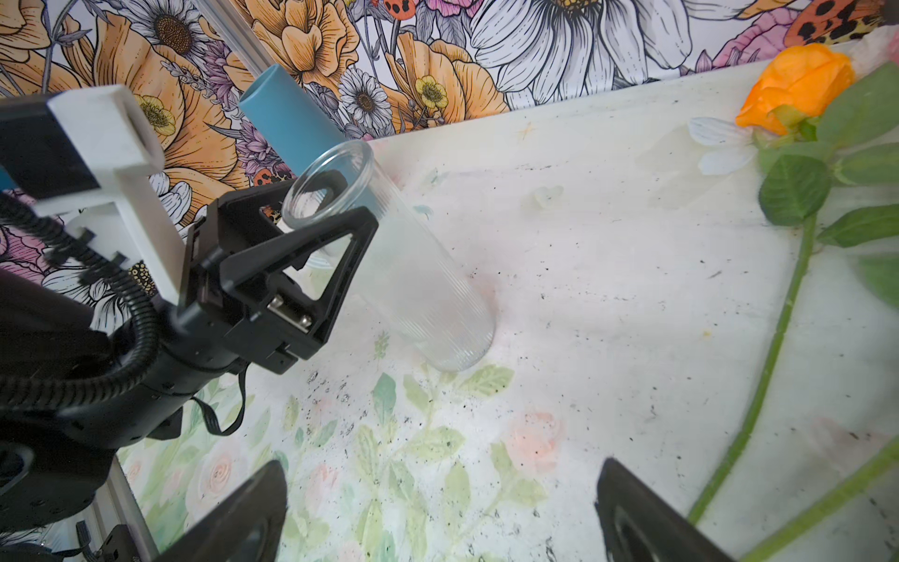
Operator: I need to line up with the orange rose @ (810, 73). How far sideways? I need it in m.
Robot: right by 0.291
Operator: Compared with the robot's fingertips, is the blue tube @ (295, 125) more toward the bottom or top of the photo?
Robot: top
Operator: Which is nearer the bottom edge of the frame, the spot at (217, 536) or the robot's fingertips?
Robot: the spot at (217, 536)
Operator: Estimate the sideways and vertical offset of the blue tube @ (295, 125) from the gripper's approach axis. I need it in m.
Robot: left by 0.187 / up by 0.087
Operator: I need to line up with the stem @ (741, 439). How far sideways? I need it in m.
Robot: right by 0.189
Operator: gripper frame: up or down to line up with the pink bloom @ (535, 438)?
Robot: down
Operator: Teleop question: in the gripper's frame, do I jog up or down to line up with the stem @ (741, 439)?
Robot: down
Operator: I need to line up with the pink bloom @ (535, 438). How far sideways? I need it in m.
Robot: right by 0.075
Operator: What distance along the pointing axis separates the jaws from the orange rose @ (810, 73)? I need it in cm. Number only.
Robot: 23.7
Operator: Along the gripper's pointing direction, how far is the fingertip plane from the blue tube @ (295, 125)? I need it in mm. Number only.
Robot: 376
